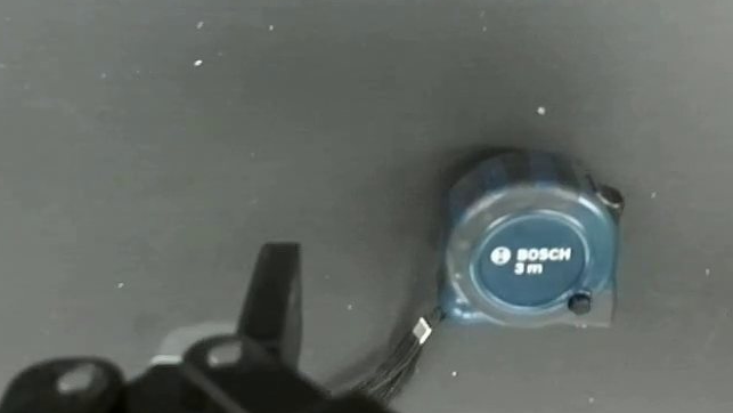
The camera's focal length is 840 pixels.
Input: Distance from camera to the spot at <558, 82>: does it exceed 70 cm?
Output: No.
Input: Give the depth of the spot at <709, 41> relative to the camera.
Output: 28.5 cm.
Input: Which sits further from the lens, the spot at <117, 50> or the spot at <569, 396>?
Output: The spot at <569, 396>.
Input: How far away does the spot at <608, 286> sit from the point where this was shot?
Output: 28.7 cm.
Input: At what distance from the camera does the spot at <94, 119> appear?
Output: 29.9 cm.
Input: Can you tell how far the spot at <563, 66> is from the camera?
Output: 28.9 cm.
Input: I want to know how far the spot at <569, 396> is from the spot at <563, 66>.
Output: 14.3 cm.
